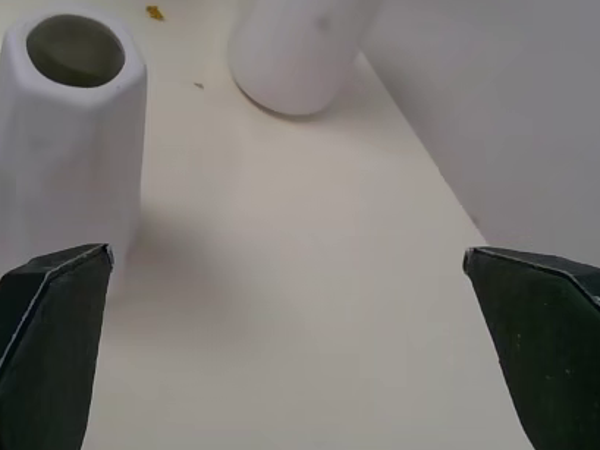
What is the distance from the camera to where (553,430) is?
0.271 ft

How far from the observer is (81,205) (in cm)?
20.6

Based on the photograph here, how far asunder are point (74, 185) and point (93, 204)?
1.4 cm

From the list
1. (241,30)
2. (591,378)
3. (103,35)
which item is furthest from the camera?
(241,30)

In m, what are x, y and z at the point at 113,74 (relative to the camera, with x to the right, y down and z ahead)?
(-0.063, -0.052, 0.191)

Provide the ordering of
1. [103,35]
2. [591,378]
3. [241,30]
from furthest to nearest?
[241,30]
[103,35]
[591,378]

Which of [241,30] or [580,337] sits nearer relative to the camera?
[580,337]

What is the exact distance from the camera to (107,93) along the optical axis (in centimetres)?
17.1

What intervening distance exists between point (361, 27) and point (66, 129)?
211 mm

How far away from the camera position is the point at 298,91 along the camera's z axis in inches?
14.39

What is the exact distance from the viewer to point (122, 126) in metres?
0.185

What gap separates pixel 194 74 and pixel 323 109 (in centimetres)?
9.0

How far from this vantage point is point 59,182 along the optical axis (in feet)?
0.630

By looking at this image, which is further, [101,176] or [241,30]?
[241,30]

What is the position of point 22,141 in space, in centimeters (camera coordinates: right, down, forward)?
(-9.0, -2.7, 17.9)

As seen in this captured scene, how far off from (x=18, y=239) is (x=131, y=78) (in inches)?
3.67

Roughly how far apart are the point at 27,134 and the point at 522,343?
155 mm

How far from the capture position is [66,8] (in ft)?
0.589

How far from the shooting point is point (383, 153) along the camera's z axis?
414mm

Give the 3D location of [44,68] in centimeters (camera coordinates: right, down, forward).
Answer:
(-8.4, -5.2, 18.2)

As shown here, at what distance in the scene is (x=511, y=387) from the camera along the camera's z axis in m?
0.095

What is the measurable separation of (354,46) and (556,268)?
288 mm
